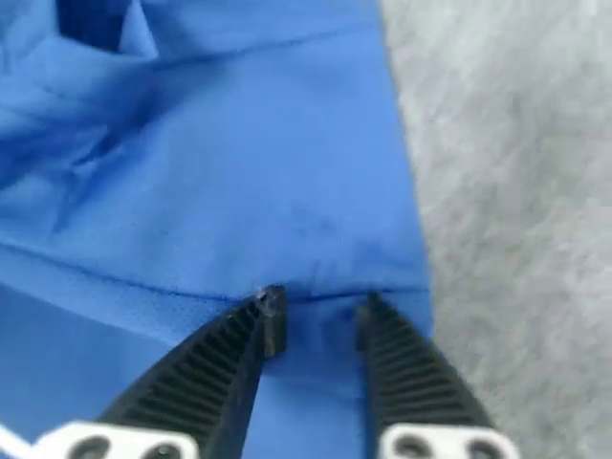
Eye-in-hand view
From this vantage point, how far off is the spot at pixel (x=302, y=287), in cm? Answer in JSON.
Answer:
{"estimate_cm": 13.7}
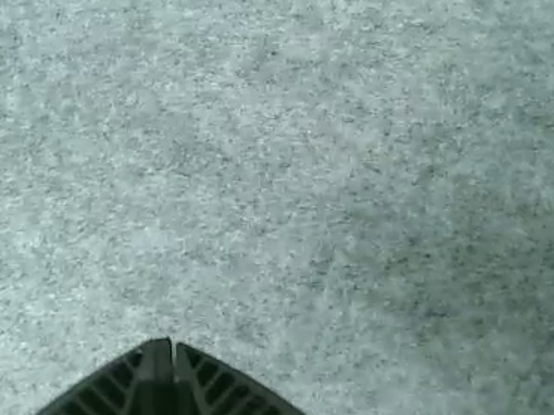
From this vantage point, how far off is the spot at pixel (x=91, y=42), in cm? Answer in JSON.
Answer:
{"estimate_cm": 22.3}
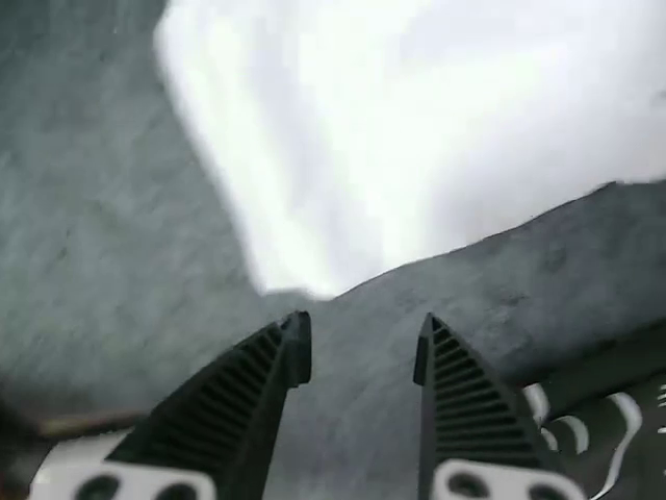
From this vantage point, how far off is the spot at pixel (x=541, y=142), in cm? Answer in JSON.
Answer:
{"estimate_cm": 18.8}
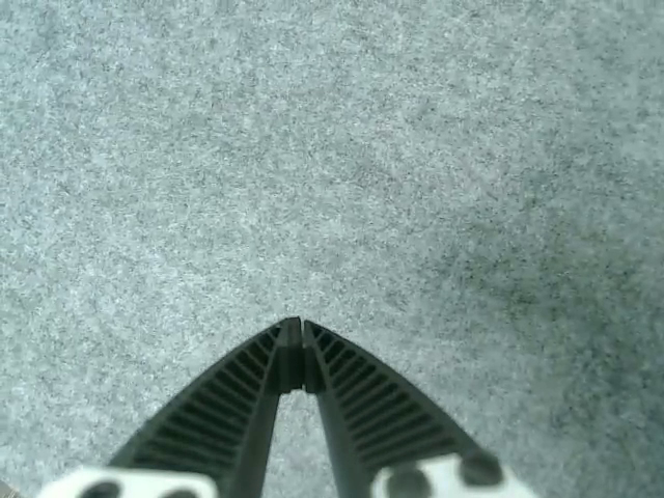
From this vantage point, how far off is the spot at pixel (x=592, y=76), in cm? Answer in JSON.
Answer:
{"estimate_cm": 22.6}
